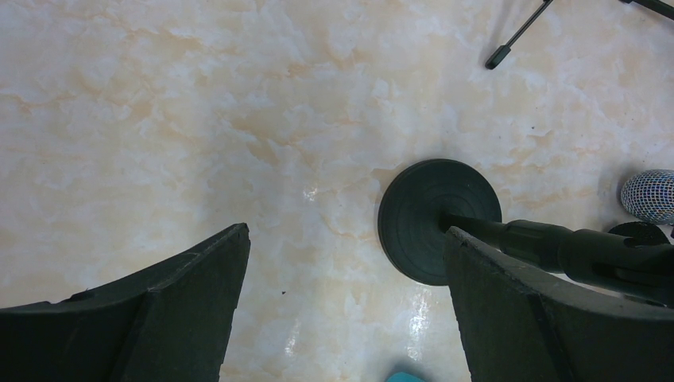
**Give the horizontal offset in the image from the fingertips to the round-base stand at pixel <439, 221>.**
Right 8.1 centimetres.

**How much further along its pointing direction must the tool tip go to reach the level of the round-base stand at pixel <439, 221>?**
Around 8.4 centimetres.

